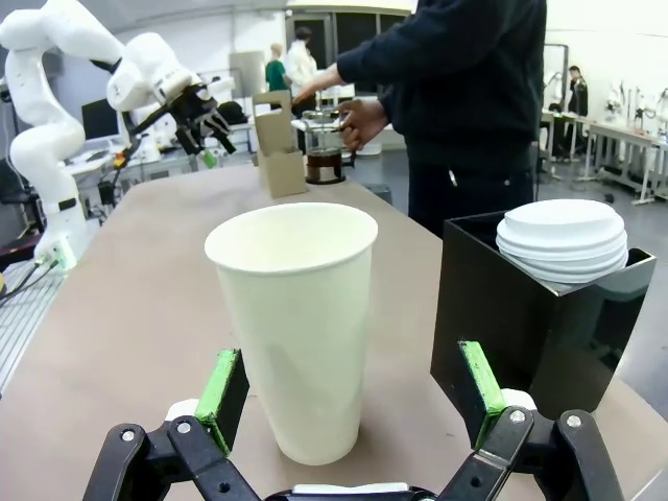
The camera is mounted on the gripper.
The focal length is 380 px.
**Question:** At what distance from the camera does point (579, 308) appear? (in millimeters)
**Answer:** 172 mm.

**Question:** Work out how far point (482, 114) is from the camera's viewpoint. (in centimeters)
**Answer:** 61 cm.

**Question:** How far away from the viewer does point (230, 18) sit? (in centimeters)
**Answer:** 543 cm.

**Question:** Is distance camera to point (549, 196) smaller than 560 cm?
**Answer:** Yep.

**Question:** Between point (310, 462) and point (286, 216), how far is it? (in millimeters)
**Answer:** 167 mm.

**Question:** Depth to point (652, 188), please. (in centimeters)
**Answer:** 349 cm.

